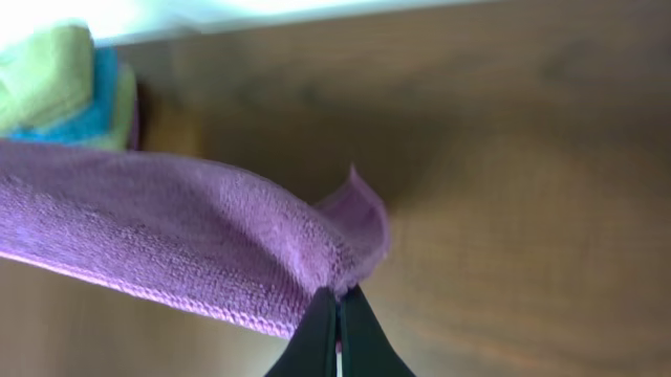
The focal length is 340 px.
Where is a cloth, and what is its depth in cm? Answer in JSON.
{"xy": [47, 63], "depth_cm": 38.3}
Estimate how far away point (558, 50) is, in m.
0.309
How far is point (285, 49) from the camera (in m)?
0.413
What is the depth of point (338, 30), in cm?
39.5
